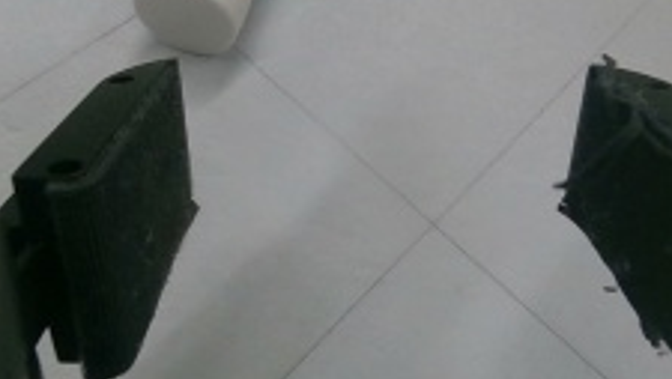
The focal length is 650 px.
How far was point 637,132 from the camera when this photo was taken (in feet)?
0.295

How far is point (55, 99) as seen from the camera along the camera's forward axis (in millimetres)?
154

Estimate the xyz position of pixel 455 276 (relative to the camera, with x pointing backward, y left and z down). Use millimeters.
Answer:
(-147, -27, 19)

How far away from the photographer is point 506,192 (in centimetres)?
15.7

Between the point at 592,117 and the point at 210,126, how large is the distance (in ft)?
0.292

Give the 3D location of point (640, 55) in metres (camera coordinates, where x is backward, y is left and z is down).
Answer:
(-0.181, -0.086, -0.038)

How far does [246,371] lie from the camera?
5.22 inches

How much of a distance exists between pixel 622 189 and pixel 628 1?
11.9 centimetres

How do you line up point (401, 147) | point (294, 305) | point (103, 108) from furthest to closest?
point (401, 147), point (294, 305), point (103, 108)

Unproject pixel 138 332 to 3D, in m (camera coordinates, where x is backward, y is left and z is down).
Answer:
(-0.090, 0.027, 0.020)

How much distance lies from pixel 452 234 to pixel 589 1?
0.089 m

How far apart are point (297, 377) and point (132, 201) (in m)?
0.063

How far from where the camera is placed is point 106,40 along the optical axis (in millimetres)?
163

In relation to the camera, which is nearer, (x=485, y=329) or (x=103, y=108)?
(x=103, y=108)

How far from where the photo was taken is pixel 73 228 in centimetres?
7.6

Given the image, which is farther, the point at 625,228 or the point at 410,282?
the point at 410,282

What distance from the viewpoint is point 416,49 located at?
173 millimetres

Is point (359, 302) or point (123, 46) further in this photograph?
point (123, 46)

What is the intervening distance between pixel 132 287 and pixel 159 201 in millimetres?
15

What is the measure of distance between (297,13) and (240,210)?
0.195ft

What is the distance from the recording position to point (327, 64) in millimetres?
167

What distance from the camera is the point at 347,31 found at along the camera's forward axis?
17.3 cm

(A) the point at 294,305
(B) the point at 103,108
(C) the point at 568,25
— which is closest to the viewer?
(B) the point at 103,108
